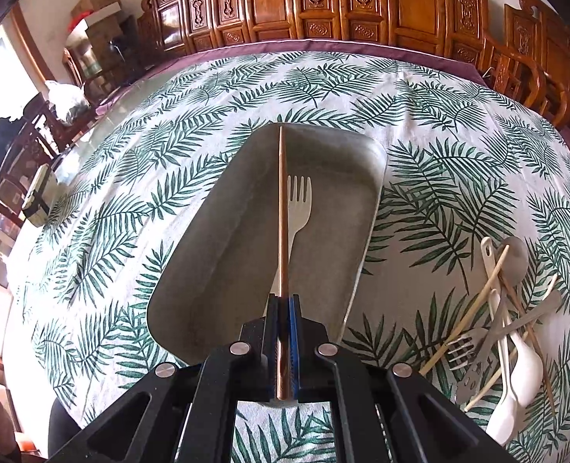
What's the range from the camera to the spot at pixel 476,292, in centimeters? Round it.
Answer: 15cm.
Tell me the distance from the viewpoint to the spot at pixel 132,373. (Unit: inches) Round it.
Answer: 6in.
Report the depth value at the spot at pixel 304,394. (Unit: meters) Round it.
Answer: 0.06m.
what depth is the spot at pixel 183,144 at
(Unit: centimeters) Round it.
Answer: 31cm.
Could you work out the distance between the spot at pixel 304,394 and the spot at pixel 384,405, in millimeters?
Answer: 29mm.
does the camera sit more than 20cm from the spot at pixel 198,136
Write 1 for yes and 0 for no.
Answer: 1
